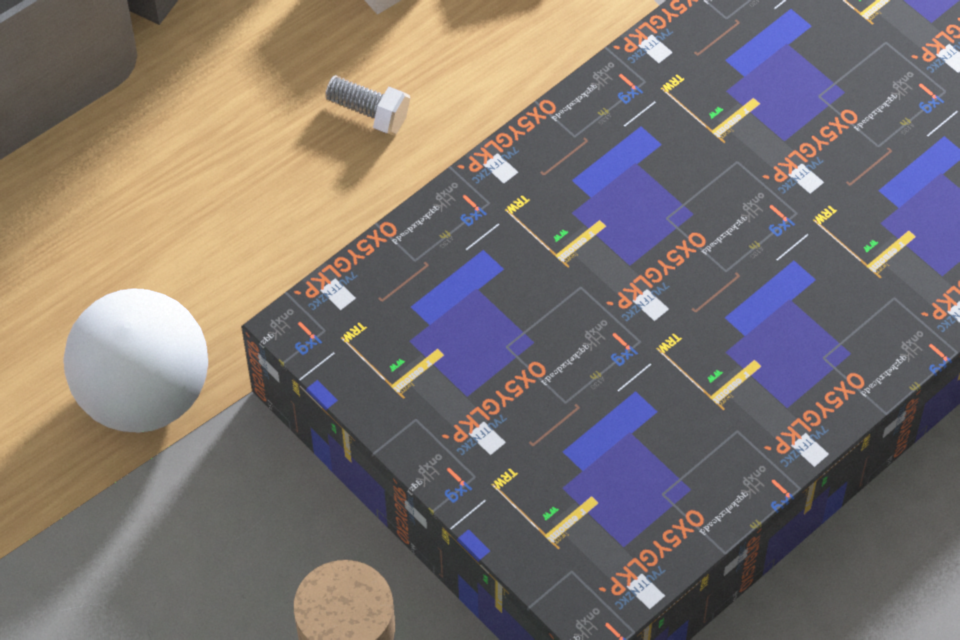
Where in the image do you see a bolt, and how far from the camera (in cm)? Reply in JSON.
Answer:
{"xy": [371, 103], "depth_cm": 120.5}

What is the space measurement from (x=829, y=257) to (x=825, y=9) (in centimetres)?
12.1

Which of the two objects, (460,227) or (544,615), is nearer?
(544,615)

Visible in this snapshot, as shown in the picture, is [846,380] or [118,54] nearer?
[846,380]

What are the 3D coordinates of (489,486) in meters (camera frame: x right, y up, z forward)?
(0.004, -0.063, 1.066)

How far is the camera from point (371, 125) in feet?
3.986

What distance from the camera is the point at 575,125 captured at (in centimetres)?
114.8

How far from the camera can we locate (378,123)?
1.201m

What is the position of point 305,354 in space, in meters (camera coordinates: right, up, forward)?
(-0.068, -0.013, 1.096)

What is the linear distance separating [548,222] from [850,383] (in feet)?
0.450

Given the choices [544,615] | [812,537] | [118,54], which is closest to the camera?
[544,615]

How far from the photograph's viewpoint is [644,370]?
3.578 ft

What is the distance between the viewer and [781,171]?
113.6 cm

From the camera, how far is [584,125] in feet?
3.767

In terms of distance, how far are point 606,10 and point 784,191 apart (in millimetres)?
156

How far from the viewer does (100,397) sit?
3.618 ft

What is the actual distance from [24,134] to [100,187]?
41 mm

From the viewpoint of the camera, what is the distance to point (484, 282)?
3.646ft
